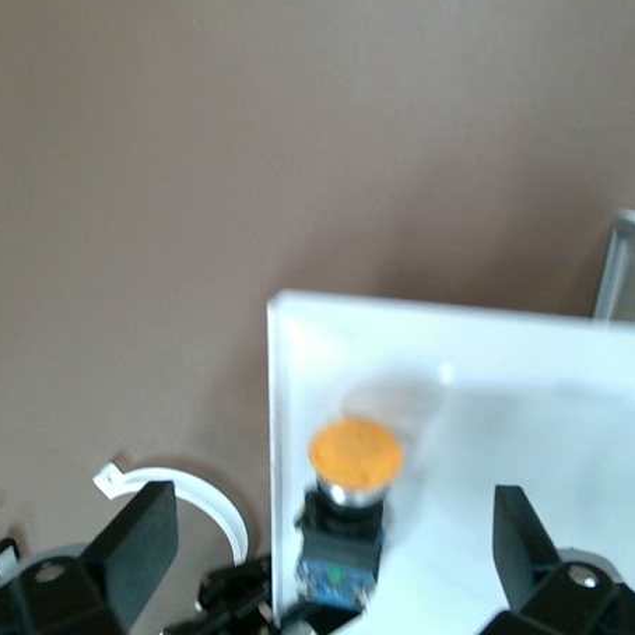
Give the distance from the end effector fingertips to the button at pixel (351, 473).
Looks like 2.1 inches.

